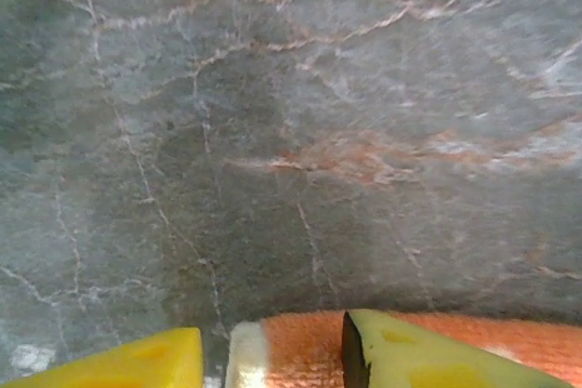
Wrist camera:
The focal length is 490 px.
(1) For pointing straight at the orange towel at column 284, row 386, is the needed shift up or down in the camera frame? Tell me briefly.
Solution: Down from the camera's view.
